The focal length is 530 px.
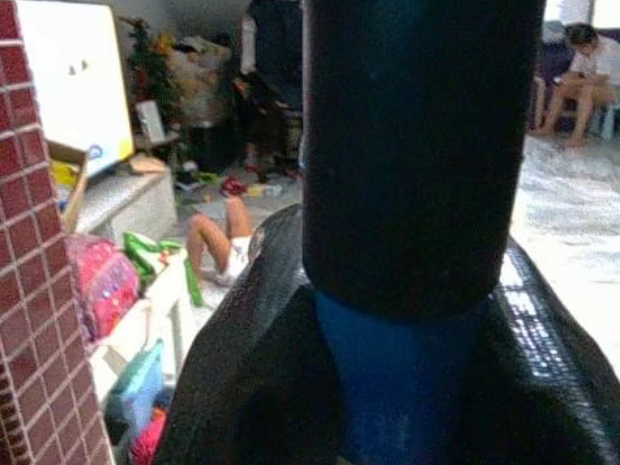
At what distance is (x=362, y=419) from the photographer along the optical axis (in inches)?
2.59

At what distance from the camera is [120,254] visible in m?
1.098

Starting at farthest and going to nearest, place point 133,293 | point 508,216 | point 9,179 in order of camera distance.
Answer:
point 133,293 > point 9,179 > point 508,216

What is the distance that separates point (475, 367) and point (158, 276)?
1.166 m

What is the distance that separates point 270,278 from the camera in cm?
6.8

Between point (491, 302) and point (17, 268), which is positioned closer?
point (491, 302)

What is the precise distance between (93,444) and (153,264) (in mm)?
427

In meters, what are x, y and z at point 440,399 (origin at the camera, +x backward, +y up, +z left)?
(-0.064, -0.020, -0.016)

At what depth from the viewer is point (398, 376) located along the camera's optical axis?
0.062m

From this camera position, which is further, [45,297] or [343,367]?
[45,297]

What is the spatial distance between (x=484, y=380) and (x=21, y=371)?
732mm

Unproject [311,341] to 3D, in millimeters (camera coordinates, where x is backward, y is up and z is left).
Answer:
(-63, -13, 0)

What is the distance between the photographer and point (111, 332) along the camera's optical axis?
0.983 metres

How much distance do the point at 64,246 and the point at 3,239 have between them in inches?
4.88

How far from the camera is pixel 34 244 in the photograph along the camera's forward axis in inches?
27.30

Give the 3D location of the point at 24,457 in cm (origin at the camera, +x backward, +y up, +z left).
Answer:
(-69.1, -27.9, 35.5)

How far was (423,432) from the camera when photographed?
6.6cm

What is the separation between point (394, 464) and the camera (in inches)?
2.66

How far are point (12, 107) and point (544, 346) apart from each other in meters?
0.717

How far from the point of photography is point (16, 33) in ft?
2.091

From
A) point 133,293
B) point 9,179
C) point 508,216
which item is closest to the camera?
point 508,216

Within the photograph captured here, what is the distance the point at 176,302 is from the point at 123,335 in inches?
9.95

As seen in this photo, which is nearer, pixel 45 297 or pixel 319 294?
pixel 319 294
